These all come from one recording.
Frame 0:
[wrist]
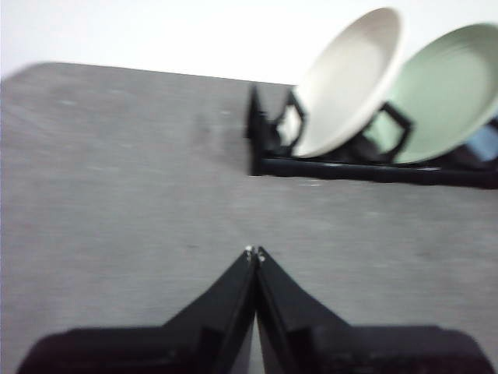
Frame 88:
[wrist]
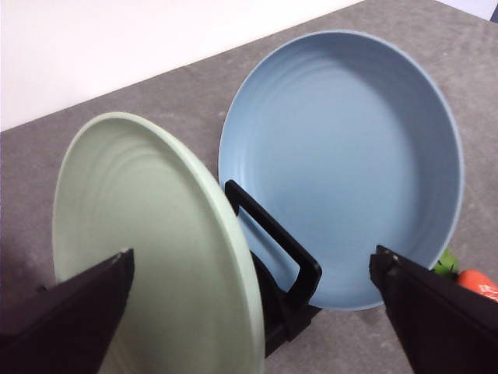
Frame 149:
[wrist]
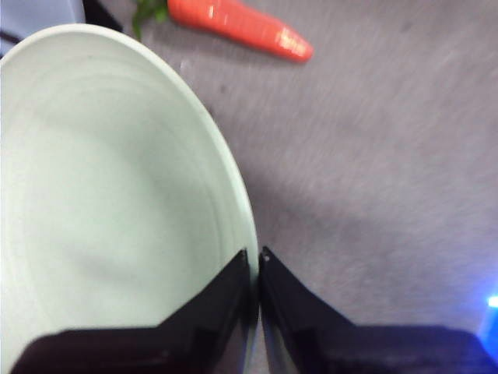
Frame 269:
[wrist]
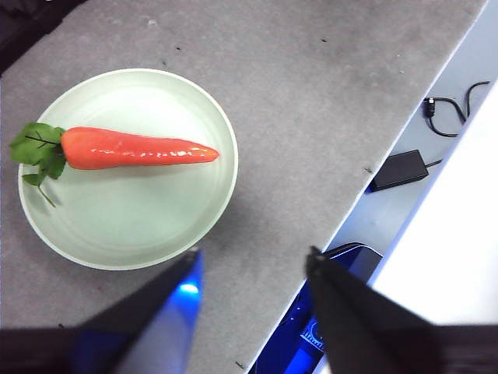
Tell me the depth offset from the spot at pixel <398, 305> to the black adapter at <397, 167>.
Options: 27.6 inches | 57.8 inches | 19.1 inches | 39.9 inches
39.9 inches
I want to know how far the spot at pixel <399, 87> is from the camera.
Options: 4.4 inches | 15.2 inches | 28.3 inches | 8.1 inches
15.2 inches
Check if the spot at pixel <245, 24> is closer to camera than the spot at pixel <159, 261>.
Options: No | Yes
No
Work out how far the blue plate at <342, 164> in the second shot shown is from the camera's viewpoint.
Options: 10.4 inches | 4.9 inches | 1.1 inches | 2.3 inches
10.4 inches
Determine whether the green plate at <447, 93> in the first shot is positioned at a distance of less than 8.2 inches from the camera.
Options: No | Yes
No
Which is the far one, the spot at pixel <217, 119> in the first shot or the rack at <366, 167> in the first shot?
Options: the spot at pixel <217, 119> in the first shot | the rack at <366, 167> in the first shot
the spot at pixel <217, 119> in the first shot
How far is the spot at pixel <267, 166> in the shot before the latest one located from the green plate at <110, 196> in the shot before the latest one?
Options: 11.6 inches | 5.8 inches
5.8 inches
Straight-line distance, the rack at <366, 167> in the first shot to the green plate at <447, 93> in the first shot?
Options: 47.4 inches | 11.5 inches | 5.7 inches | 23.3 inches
5.7 inches
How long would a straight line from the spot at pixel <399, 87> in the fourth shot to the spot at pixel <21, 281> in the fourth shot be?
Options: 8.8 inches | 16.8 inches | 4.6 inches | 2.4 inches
16.8 inches
